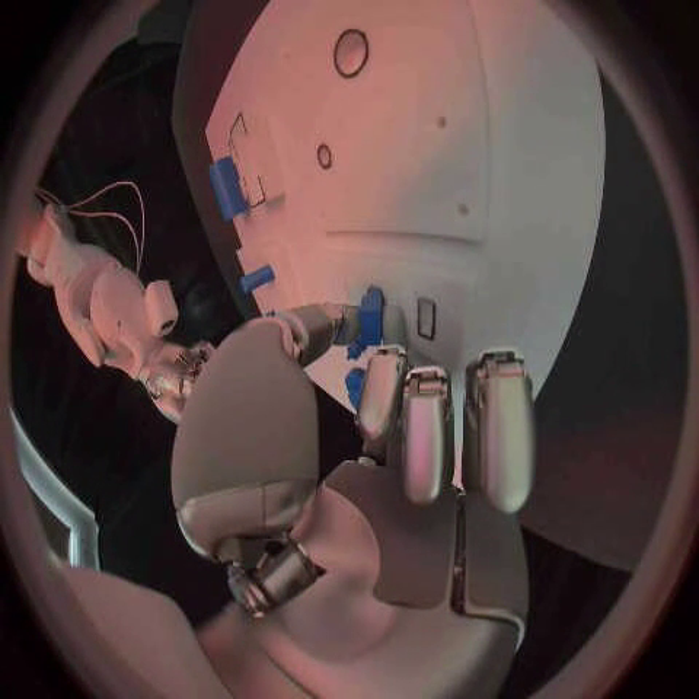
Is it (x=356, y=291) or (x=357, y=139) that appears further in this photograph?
(x=356, y=291)

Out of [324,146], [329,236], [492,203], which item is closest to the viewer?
[492,203]

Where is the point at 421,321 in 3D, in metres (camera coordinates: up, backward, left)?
(0.015, -0.122, -0.043)

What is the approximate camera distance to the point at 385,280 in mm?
125

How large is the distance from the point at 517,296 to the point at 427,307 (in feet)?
0.172

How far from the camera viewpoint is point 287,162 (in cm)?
12.2

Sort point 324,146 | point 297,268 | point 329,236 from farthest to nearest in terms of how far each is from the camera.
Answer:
1. point 297,268
2. point 329,236
3. point 324,146

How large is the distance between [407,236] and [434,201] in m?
0.024

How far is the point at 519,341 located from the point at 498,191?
0.201 ft

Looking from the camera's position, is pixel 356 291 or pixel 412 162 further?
pixel 356 291

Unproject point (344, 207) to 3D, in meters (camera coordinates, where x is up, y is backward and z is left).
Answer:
(0.072, -0.112, 0.006)

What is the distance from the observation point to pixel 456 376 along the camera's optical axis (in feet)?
0.407

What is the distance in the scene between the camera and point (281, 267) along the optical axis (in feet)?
0.692

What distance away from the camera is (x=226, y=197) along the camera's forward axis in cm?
17.2

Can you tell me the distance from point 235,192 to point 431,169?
0.216 meters

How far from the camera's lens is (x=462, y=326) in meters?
0.104

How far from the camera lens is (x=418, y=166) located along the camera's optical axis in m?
0.072

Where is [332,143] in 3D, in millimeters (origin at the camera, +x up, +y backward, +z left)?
(97, -91, 13)

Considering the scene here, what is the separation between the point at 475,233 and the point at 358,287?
8.9cm

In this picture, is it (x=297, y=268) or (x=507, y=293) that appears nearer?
(x=507, y=293)

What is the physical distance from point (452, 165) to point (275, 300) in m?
0.260

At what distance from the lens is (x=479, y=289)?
86 mm

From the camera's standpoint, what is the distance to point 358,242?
4.86 inches
